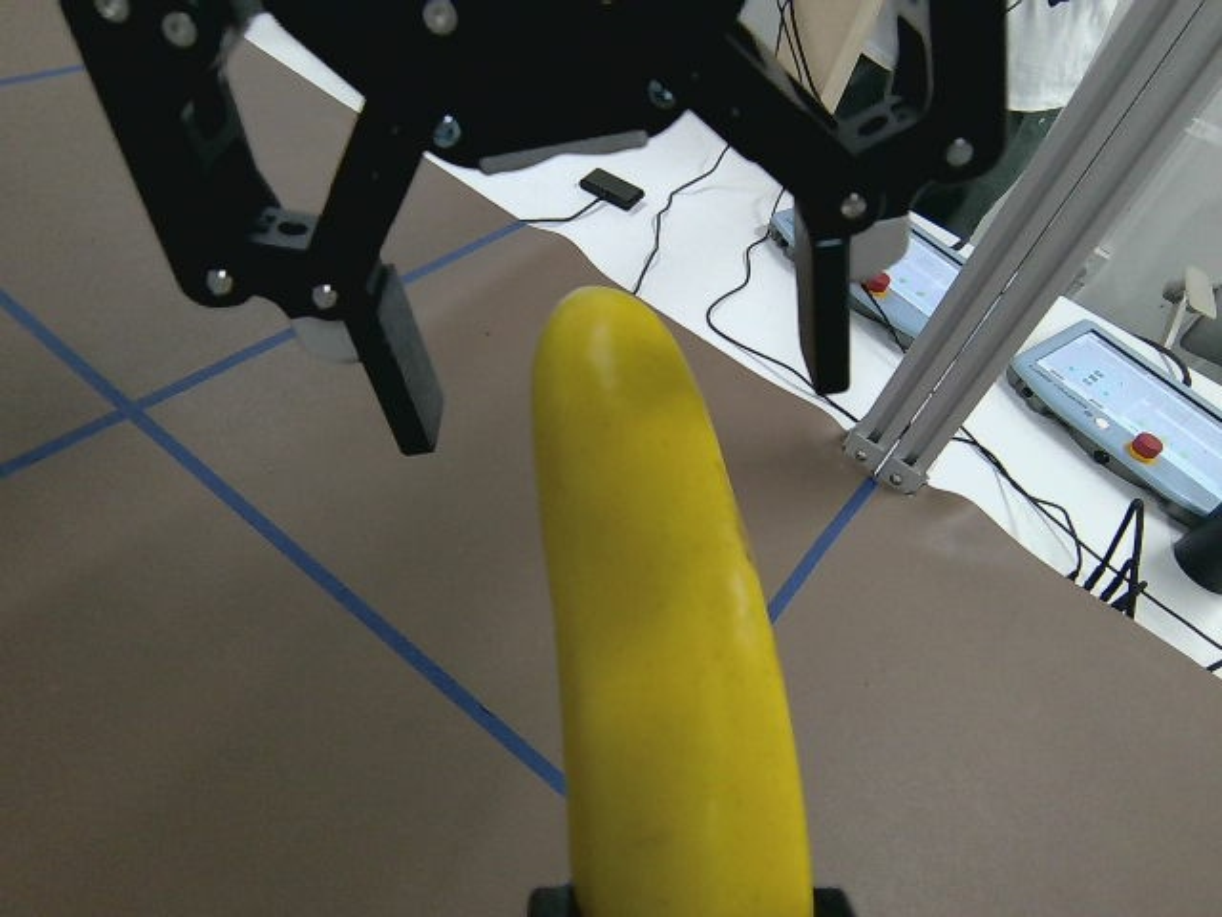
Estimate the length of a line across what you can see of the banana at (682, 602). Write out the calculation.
True span ≈ 3.6 cm
Endpoints: (554, 614), (763, 595)
Span in the image = √((763 − 554)² + (614 − 595)²) = 210 px
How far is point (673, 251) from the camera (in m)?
1.07
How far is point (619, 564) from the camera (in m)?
0.14
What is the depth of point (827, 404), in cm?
94.4
